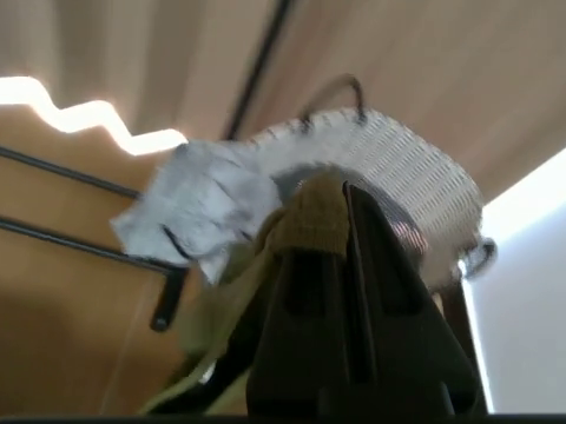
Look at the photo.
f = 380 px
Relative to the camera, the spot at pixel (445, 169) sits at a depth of 26.5 inches.
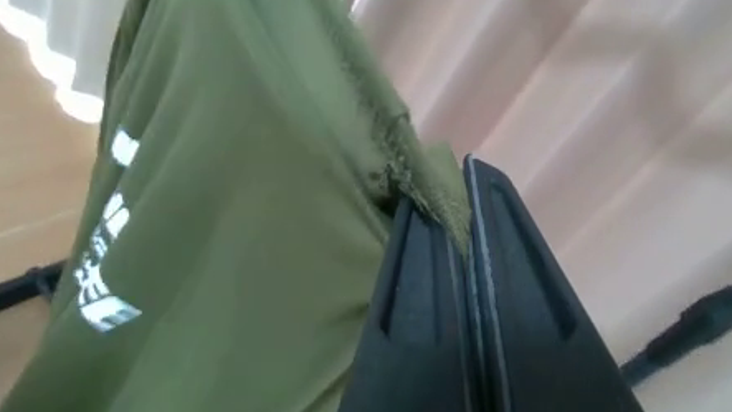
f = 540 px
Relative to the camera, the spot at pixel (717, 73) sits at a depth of 22.3 inches.
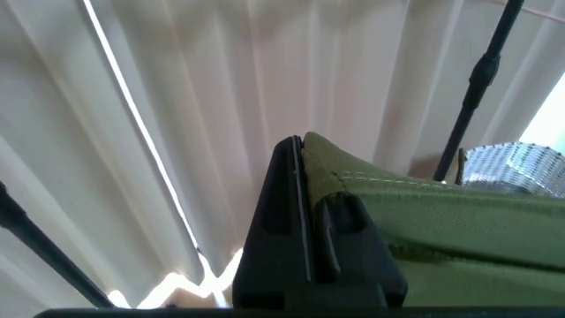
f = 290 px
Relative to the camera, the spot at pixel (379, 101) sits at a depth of 29.8 inches.
